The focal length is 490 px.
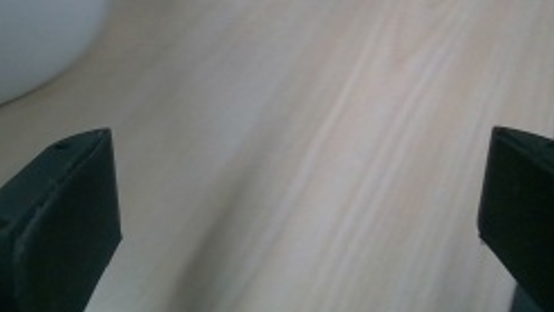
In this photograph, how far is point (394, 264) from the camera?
17.1 centimetres

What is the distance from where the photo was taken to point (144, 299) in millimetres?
150

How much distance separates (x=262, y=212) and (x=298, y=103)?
0.048m

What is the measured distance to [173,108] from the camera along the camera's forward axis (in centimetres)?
18.0

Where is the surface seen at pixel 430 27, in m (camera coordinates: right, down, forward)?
(0.070, -0.059, 0.222)

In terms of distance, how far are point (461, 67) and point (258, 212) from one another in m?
0.114

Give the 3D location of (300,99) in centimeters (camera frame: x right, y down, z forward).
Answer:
(0.9, -2.3, 19.2)

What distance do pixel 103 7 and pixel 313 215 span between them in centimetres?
11.0

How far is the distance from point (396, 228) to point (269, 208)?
0.046 meters

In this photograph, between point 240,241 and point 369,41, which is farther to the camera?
point 369,41

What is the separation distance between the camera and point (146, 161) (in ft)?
0.555

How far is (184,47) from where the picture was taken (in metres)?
0.192

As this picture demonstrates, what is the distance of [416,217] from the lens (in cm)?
18.0

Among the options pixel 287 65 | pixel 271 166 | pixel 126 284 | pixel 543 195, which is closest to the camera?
pixel 543 195

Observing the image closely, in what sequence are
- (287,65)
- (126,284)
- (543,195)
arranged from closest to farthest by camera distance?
(543,195) < (126,284) < (287,65)

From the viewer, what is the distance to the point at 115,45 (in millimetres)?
186

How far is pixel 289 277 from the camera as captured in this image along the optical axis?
0.532 ft

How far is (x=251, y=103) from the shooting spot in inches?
7.36

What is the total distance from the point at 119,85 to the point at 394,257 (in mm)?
118

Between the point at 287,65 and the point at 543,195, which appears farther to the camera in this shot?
the point at 287,65

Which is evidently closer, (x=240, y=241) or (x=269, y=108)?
(x=240, y=241)

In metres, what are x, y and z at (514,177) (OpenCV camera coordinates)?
(0.043, 0.004, 0.090)
